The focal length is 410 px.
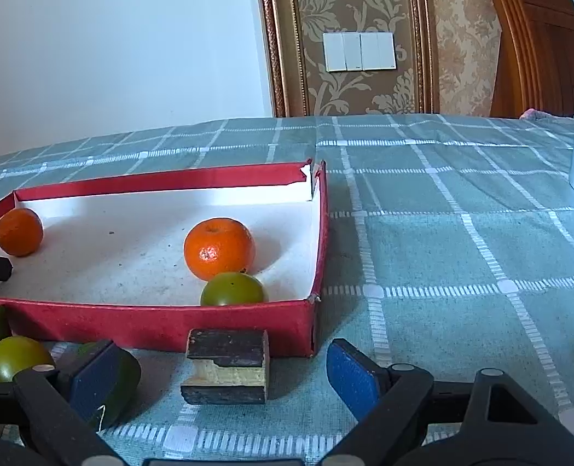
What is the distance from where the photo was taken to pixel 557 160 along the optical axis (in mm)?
450

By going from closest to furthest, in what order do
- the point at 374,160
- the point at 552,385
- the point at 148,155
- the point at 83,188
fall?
1. the point at 552,385
2. the point at 83,188
3. the point at 374,160
4. the point at 148,155

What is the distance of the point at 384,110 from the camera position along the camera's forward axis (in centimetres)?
94.4

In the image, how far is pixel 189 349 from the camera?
160 millimetres

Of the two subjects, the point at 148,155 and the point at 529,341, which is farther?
the point at 148,155

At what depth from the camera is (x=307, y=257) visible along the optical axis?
27.6cm

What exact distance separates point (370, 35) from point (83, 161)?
681 mm

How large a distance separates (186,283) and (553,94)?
3.734 ft

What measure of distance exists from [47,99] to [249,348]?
0.946 m

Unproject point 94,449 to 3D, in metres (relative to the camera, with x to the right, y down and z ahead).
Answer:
(-0.030, 0.036, 0.055)

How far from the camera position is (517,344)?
19.1 cm

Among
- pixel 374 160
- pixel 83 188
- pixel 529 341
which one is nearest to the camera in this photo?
pixel 529 341

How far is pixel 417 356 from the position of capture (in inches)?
7.56

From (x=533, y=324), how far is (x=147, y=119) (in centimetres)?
91.0

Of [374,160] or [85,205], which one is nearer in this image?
[85,205]

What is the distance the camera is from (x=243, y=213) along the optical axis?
0.342 meters

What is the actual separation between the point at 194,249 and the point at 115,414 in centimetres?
11.5

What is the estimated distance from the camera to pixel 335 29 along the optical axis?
83.4cm

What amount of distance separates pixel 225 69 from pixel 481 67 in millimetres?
707

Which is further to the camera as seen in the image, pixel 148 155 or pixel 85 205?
pixel 148 155

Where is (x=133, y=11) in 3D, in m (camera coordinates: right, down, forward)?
(-0.333, -0.517, 0.794)

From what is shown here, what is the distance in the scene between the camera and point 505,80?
94.0 cm

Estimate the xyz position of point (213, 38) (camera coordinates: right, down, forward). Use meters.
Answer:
(-0.158, -0.453, 0.865)
